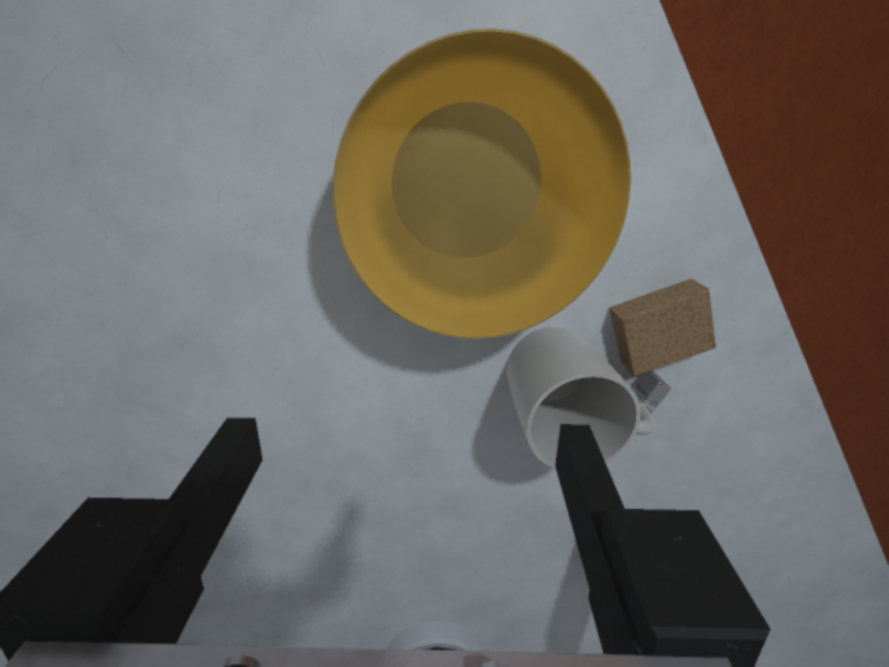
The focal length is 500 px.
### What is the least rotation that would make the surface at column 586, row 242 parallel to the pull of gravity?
13°.

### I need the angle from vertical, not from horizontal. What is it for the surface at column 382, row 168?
47°.

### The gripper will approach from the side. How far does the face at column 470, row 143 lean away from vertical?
90°.

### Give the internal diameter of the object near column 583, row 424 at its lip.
2.6 inches.

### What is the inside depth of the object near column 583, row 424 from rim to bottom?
2.9 inches.

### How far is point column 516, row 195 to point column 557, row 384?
4.8 inches.

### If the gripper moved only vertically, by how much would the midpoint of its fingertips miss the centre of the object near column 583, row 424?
5.7 inches.

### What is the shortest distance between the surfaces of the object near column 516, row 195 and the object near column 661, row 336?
2.6 inches.

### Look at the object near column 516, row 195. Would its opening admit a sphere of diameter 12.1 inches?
No.

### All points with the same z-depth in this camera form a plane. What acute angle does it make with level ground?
25°.

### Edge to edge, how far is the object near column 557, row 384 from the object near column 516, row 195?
1.4 inches.

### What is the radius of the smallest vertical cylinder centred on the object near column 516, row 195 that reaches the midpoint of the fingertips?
2.2 inches.

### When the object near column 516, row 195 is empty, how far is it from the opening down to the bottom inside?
2.6 inches.

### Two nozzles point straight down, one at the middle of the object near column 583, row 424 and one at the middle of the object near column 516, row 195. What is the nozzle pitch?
5.8 inches.

